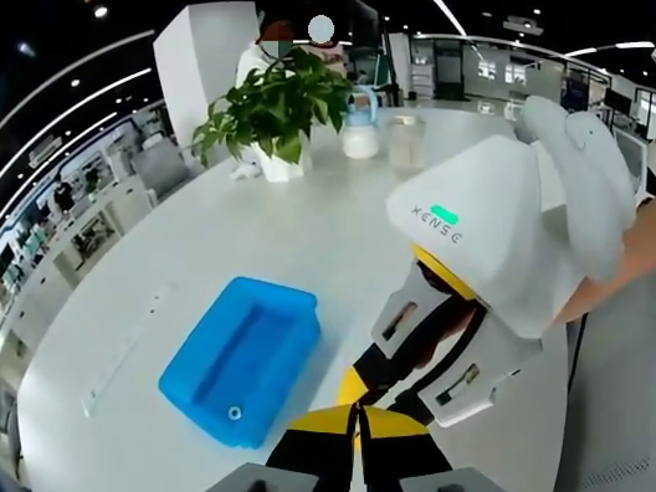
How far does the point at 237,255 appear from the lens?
0.45m

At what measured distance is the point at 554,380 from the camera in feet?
0.53

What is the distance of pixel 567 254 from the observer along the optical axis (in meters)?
0.06

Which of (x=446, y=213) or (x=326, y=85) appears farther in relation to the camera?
(x=326, y=85)

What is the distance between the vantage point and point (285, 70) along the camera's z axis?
49.7 cm

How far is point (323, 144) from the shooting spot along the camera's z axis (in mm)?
873

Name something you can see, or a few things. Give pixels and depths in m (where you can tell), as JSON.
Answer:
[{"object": "glass", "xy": [406, 142]}, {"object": "open blue container", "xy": [242, 358], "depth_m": 0.275}, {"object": "jug", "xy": [360, 141], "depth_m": 0.648}, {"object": "potted plant", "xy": [277, 104], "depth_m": 0.454}]

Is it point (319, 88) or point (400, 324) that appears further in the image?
point (319, 88)

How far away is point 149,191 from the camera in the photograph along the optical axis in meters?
1.75

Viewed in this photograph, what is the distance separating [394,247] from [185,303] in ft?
1.13

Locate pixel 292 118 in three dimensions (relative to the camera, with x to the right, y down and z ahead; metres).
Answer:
(-0.082, -0.275, 0.515)

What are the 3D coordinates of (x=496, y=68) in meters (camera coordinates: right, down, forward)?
(3.105, -3.655, 3.476)

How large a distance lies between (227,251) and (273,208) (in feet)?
0.48

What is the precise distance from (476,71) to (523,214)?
582.0 centimetres

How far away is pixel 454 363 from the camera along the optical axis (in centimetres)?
11.1

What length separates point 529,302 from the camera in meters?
0.06

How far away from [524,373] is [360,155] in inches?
24.59
